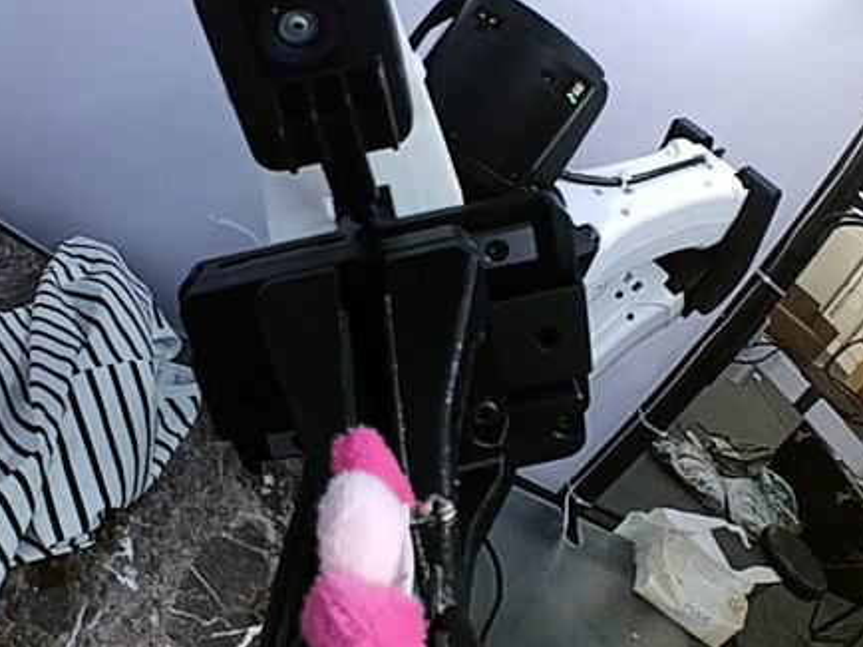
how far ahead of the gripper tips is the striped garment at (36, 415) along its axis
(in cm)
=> 27.6 centimeters.
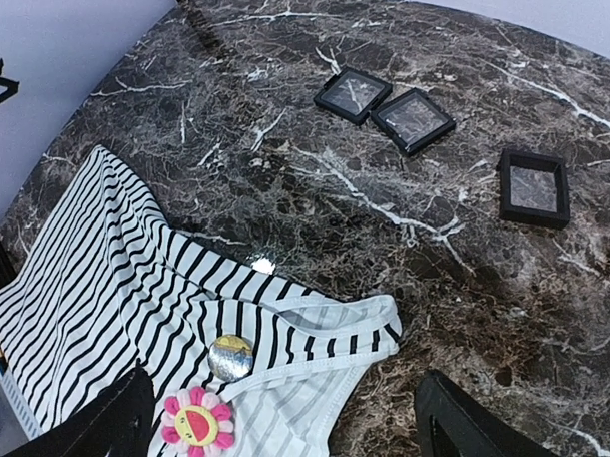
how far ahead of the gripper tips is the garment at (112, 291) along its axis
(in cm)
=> 22.4 centimeters.
